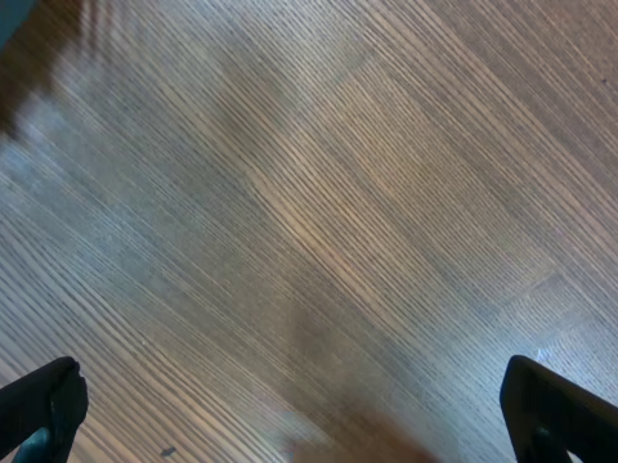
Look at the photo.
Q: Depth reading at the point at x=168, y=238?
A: 25.2 centimetres
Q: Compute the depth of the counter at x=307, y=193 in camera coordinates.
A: 24.0 centimetres
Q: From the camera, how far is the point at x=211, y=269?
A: 25.7 centimetres
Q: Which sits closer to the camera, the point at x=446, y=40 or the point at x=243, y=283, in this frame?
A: the point at x=446, y=40
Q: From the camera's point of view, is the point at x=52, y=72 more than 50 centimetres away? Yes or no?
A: no
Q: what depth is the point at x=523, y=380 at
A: 8.9 centimetres
